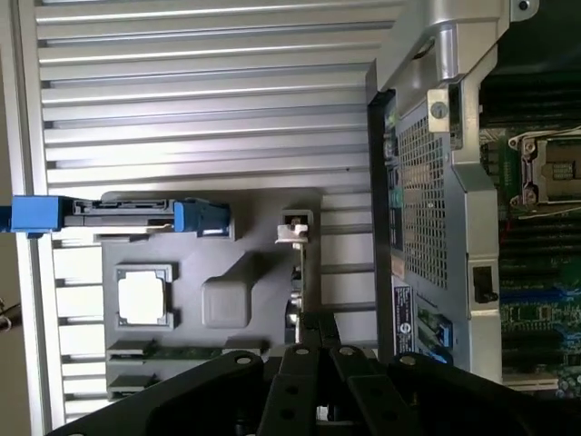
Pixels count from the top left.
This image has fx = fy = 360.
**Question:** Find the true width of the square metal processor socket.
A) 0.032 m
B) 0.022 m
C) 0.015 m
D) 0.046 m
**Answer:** D

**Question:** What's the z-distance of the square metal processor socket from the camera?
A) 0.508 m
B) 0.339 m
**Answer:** B

